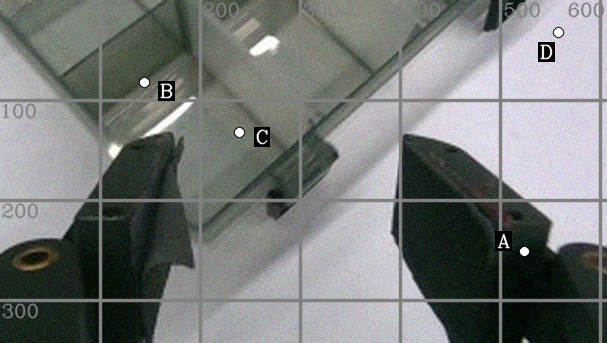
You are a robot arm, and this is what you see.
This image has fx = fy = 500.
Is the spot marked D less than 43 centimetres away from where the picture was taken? Yep.
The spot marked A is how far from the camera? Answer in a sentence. The photo places the spot marked A at a depth of 7.1 centimetres.
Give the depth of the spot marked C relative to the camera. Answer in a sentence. The spot marked C appears at a camera distance of 18.6 centimetres.
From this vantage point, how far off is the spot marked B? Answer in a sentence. The z-distance from the camera to the spot marked B is 18.3 centimetres.
